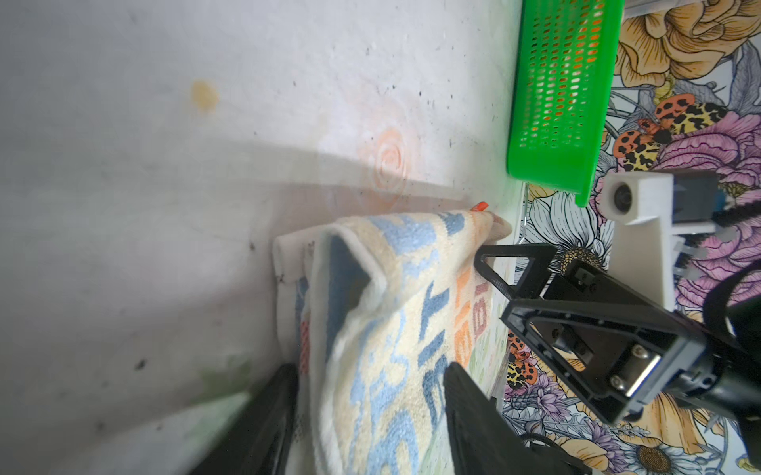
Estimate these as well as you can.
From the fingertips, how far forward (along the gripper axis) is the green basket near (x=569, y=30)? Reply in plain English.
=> Ignoring sideways offset, the green basket near (x=569, y=30) is ahead of the fingertips along the tool axis by 31.3 centimeters.
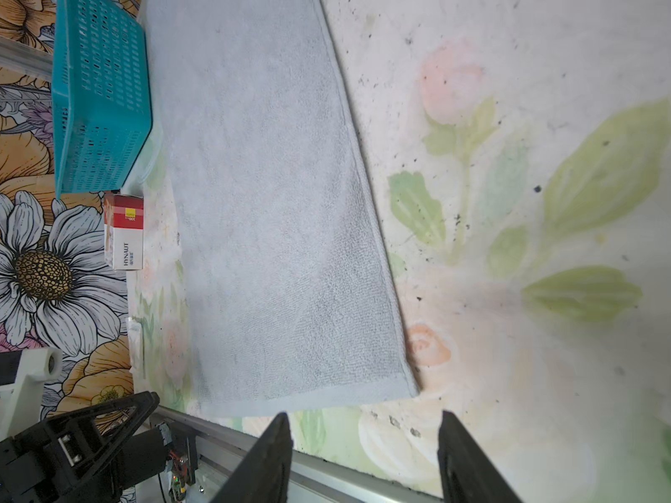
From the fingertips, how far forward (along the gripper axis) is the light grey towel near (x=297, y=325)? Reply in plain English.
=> Ignoring sideways offset, the light grey towel near (x=297, y=325) is ahead of the fingertips along the tool axis by 13.2 centimeters.
